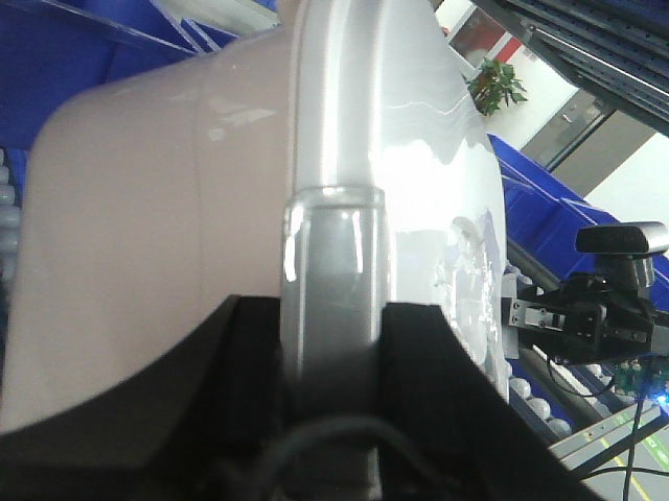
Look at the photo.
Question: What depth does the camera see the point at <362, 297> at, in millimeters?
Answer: 98 mm

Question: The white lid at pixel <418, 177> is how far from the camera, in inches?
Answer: 6 in

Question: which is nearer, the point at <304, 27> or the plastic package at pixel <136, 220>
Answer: The point at <304, 27>

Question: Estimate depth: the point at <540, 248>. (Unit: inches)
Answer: 47 in

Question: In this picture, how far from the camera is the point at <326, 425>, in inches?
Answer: 4 in

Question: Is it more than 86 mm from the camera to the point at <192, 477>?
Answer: No

